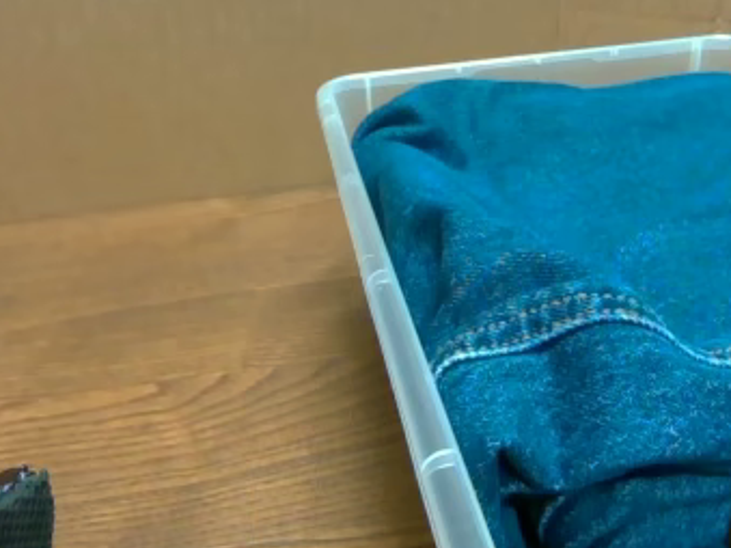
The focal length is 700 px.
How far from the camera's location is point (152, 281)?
1.646 feet

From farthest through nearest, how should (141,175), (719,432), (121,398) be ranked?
(141,175), (121,398), (719,432)

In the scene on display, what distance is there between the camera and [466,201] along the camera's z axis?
0.224m

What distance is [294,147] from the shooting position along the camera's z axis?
60.7 centimetres

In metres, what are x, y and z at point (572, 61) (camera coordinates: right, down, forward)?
(0.124, -0.127, 0.412)

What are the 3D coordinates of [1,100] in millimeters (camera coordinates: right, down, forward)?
(-290, -139, 562)

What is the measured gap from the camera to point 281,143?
0.604 meters

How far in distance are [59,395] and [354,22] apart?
0.357 meters

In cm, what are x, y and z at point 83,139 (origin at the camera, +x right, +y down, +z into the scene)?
(-23.3, -11.2, 58.4)

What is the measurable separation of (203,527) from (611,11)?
515 mm

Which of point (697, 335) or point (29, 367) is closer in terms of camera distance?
point (697, 335)

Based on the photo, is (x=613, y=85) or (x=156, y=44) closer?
(x=613, y=85)

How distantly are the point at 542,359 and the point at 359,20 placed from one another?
1.482ft

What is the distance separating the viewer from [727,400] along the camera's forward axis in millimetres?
152

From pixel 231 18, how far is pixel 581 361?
472 mm

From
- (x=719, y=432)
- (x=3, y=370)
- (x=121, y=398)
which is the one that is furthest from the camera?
(x=3, y=370)

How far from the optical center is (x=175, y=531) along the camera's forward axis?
0.310m

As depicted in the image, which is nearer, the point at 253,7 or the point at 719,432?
the point at 719,432

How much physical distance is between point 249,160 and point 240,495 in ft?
1.148

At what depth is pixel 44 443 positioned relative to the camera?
36.6 centimetres

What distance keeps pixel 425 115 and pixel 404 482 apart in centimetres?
17.3

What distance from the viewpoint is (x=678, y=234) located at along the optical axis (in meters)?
0.255

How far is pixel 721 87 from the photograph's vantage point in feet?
1.201
